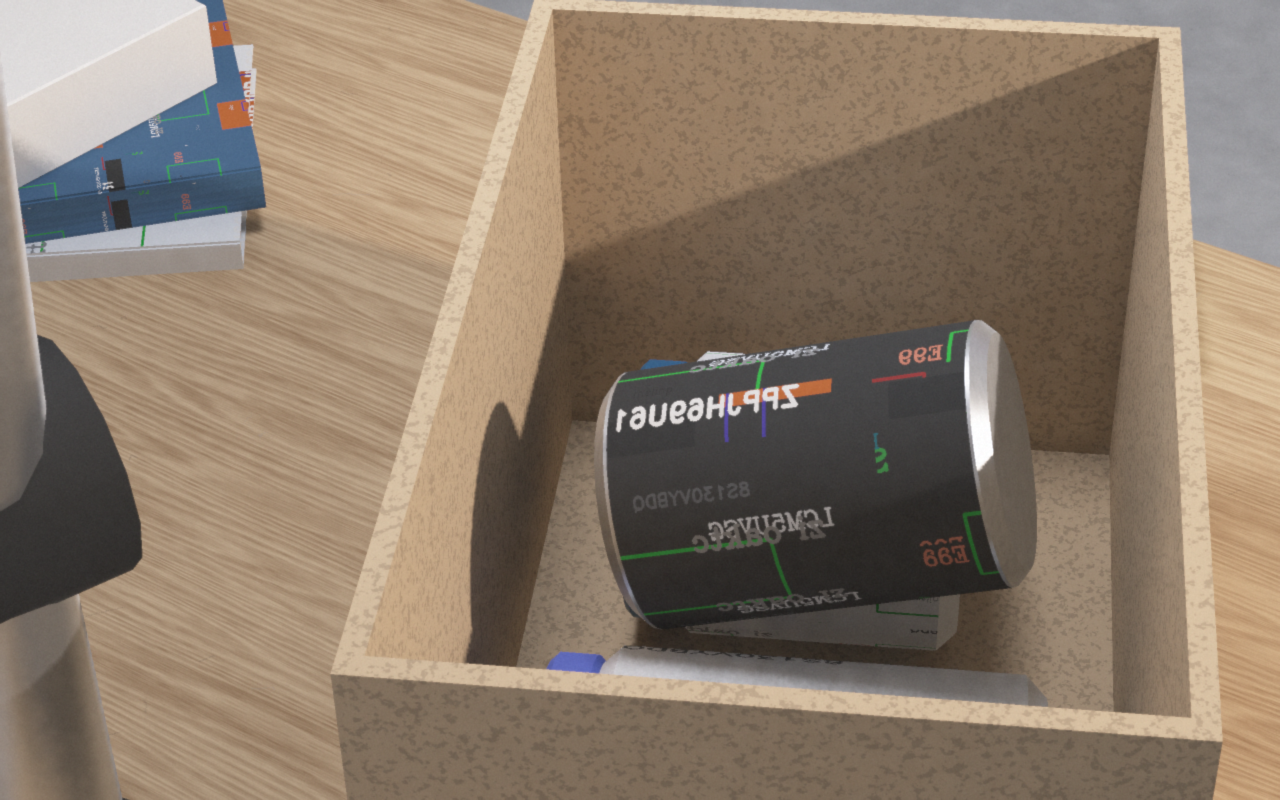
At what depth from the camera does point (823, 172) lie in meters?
0.854

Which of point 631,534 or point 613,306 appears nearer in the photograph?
point 631,534

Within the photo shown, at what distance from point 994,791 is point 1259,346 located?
404 millimetres

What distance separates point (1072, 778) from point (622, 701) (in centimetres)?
10.2

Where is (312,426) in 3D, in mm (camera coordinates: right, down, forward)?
(-116, 9, 939)

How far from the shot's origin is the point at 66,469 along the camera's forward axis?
2.037 feet

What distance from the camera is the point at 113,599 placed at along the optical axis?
0.872 metres

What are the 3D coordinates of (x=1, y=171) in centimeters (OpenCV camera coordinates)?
(-13.3, -4.8, 55.1)

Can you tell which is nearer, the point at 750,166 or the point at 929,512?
the point at 929,512

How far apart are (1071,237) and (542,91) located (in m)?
0.179

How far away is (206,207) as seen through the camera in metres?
1.015

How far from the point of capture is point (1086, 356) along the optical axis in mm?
887

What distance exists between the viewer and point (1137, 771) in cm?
59.1

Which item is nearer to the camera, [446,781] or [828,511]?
[446,781]

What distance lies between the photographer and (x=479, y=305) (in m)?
0.731

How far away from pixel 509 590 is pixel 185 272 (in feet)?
0.853

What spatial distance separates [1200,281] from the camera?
3.260ft

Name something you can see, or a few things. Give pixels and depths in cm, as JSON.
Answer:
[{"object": "can", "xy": [817, 477], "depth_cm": 70.4}]
